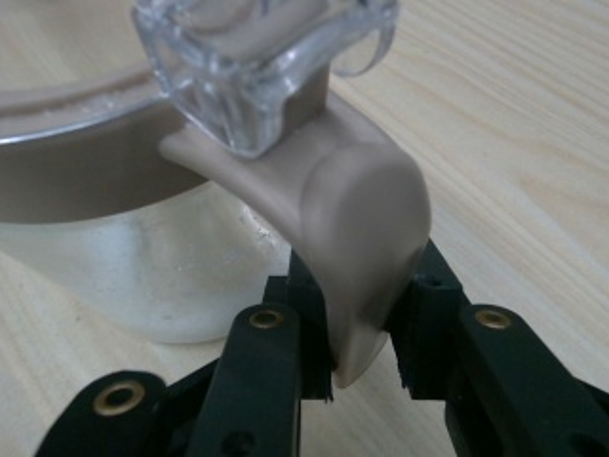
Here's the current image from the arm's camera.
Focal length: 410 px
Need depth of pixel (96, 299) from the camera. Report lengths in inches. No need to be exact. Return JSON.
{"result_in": 5}
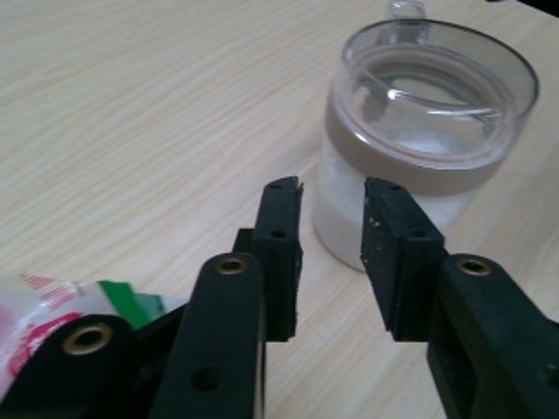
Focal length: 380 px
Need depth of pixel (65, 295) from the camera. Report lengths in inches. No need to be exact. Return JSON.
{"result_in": 7}
